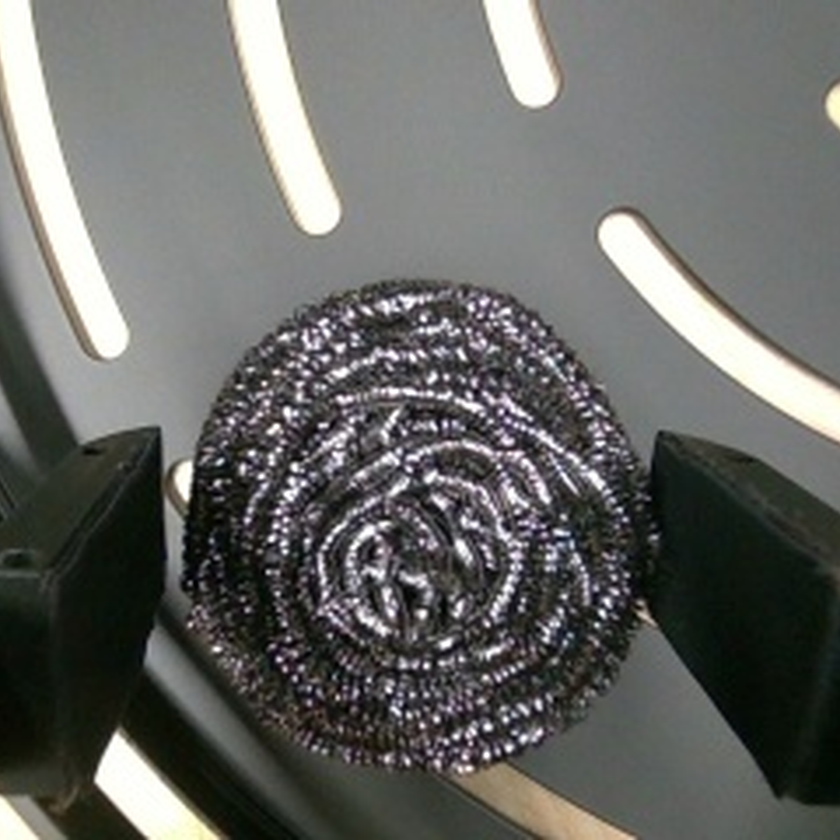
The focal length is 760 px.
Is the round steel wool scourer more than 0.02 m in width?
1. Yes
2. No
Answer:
1
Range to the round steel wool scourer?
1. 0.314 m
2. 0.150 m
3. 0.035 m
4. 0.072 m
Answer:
4
